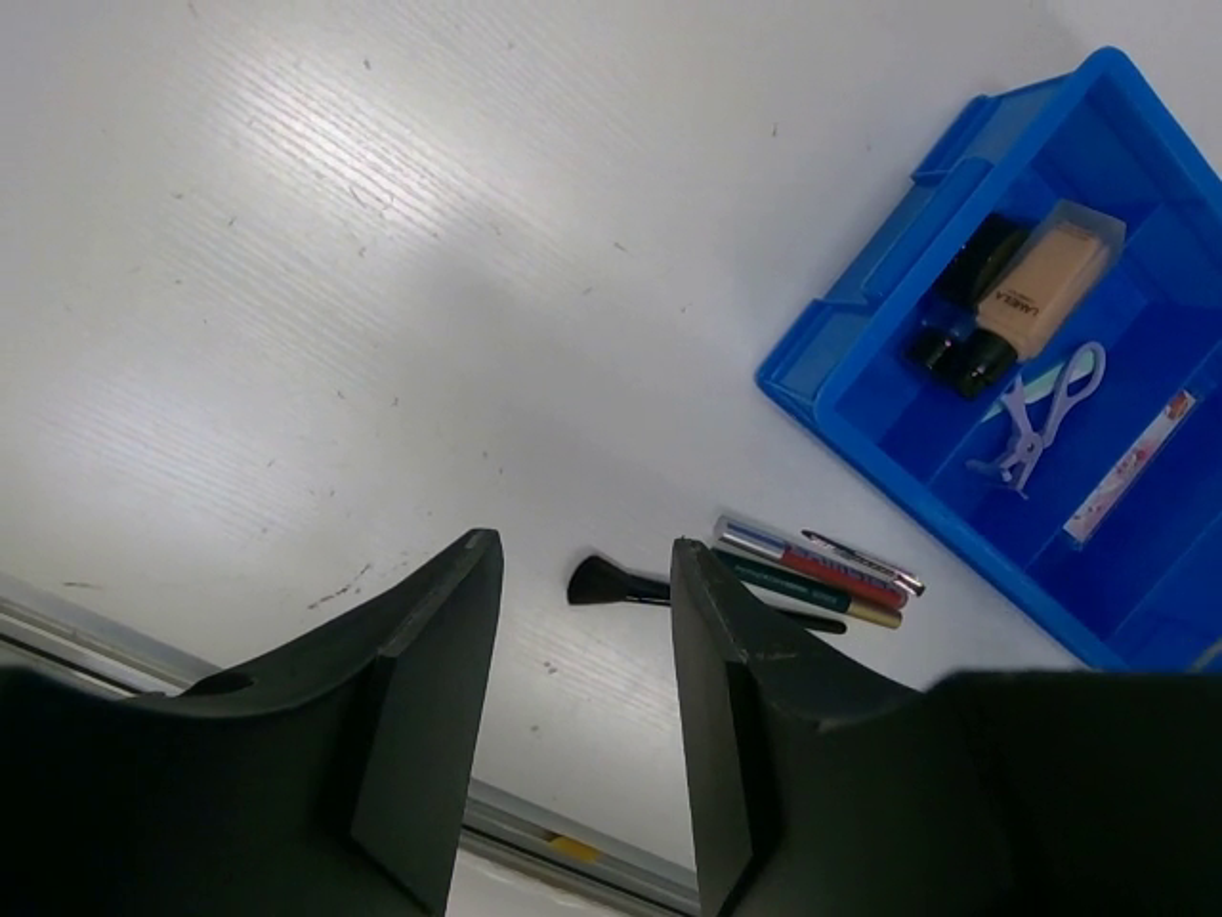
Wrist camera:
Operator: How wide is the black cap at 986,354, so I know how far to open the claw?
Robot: Approximately 3.1cm
